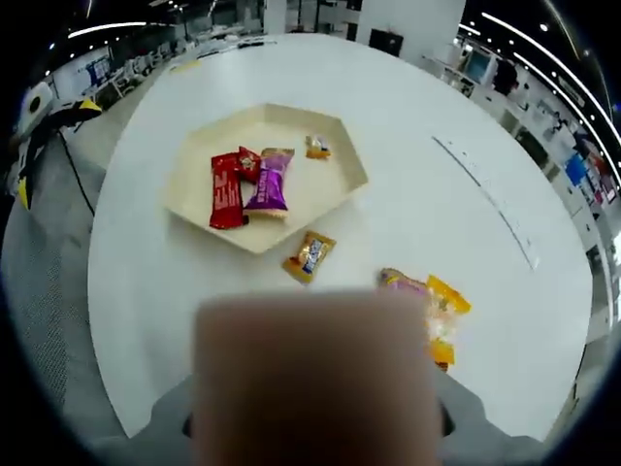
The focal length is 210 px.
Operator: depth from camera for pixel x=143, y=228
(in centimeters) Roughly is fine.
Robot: It's 17 cm away.
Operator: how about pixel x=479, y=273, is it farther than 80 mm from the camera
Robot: Yes
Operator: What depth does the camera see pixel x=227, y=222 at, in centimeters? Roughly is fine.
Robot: Somewhere near 16 cm.
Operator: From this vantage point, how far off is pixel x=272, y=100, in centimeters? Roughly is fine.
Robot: About 31 cm.
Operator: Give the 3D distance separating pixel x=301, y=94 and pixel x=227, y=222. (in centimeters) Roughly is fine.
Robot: About 30 cm apart.
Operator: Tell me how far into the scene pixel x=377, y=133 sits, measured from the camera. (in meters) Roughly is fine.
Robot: The depth is 0.27 m.
